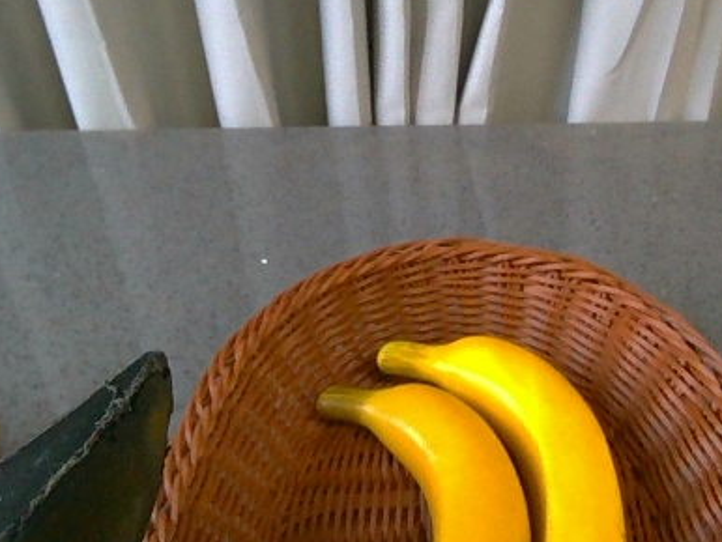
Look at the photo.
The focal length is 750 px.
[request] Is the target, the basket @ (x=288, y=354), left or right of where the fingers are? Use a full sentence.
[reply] Horizontally, the basket @ (x=288, y=354) is offset from the gripper to the left.
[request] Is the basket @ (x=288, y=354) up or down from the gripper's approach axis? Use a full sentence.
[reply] In the gripper frame, pointing straight at the basket @ (x=288, y=354) requires the gripper to move down.
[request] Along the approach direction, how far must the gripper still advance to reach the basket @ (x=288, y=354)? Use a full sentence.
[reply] Counting only the direction the gripper points, the basket @ (x=288, y=354) is ahead of the jaw tips by 20.4 cm.
